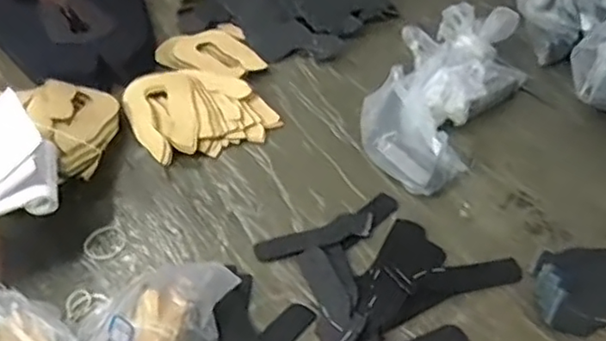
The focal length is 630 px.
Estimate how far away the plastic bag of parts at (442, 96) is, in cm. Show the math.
Edges: (502, 6), (389, 176)
Actual size ~ 24.5 cm
Apparent size = sqrt((502 - 389)**2 + (176 - 6)**2) = 204 px
Distance = focal length * actual size / apparent size = 630 * 24.5 / 204 = 75.7 cm
